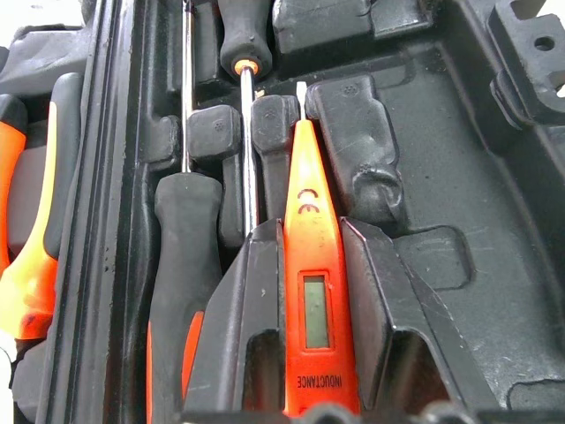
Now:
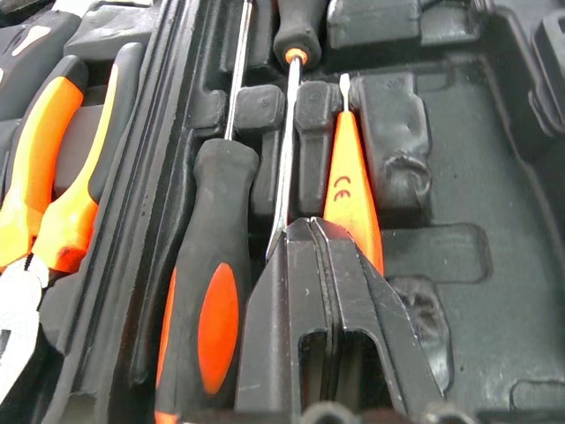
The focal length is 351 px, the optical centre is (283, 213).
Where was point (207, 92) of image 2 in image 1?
[156, 120]
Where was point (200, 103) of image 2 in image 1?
[151, 134]
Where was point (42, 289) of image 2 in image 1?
[12, 363]
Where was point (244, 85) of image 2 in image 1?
[195, 106]
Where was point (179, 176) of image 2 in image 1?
[140, 218]
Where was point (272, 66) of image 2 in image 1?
[222, 79]
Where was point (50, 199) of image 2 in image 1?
[6, 261]
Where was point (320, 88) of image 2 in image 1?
[274, 103]
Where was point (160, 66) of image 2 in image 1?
[101, 98]
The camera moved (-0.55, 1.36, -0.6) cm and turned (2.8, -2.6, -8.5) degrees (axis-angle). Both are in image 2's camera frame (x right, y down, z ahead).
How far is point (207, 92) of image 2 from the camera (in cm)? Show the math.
In image 1: (156, 120)
Lens distortion: small
With the camera's turn undone = (156, 120) rotated by (-2.8, 2.6, 8.5) degrees = (189, 123)
Parallax in y = 123 − 92 = 31 px
Pixels from centre = 123 − 213 = -90 px
Depth = (focal length × move down − pixels from centre × move ahead) / parallax = (351 × 1.36 − (-90) × (-0.6)) / 31 = (477.36 − 54) / 31 = 423.36 / 31 = 13.7 cm
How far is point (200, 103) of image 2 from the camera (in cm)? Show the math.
In image 1: (151, 134)
Lens distortion: small
With the camera's turn undone = (151, 134) rotated by (-2.8, 2.6, 8.5) degrees = (182, 136)
Parallax in y = 136 − 103 = 33 px
Pixels from centre = 136 − 213 = -77 px
Depth = (focal length × move down − pixels from centre × move ahead) / parallax = (351 × 1.36 − (-77) × (-0.6)) / 33 = (477.36 − 46.2) / 33 = 431.16 / 33 = 13.1 cm
